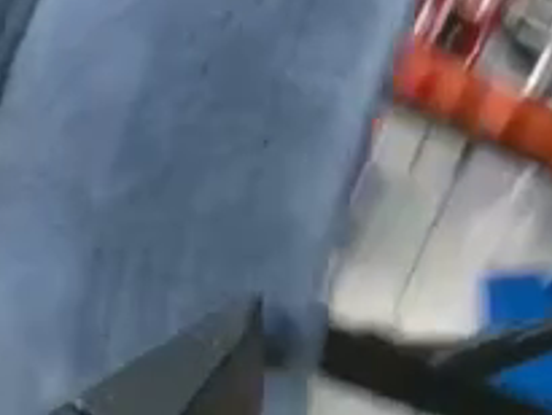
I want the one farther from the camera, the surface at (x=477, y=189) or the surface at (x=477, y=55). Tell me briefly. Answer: It's the surface at (x=477, y=189).
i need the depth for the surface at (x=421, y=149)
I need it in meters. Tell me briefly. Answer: About 2.83 m from the camera.
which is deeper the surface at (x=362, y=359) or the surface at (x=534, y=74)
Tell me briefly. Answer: The surface at (x=534, y=74) is deeper.
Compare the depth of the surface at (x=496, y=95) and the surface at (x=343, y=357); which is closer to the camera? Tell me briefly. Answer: The surface at (x=343, y=357) sits closer.
